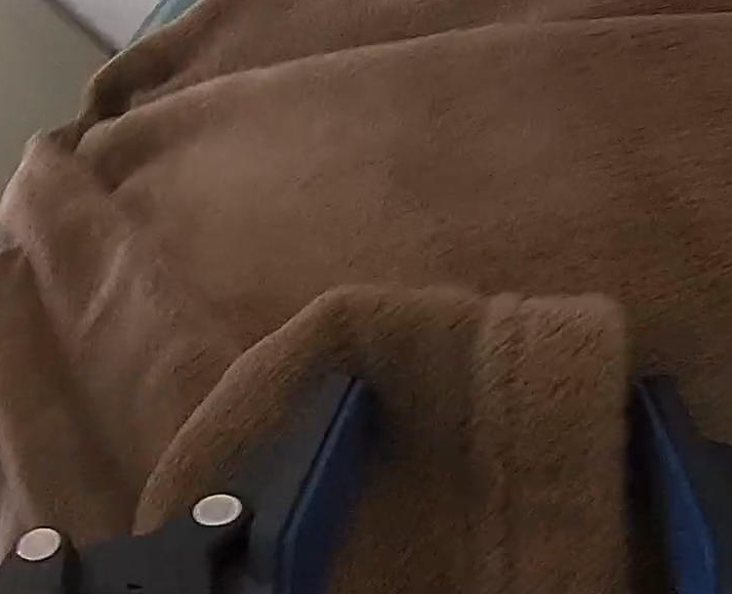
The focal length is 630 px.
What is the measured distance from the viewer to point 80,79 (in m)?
1.121

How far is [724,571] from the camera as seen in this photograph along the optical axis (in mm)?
63

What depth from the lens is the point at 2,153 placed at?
3.432 feet

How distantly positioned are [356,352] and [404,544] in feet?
0.124

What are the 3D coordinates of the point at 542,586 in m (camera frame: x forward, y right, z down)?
(0.098, 0.028, 0.051)

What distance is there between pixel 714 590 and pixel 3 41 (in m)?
1.281

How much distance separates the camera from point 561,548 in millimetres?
98

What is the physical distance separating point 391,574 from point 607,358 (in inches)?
2.24

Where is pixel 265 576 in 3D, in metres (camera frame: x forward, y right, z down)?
(0.074, -0.014, 0.035)

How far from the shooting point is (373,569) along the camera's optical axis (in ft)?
0.372

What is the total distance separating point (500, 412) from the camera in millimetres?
106

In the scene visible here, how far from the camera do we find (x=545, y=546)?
0.100 meters

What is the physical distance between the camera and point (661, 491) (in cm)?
9.0

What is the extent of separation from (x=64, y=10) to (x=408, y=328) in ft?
4.097

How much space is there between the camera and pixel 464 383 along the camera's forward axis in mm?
111

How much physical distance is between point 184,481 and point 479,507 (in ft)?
0.191

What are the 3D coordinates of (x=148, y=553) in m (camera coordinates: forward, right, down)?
(0.077, -0.030, 0.035)

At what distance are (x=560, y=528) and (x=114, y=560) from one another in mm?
70
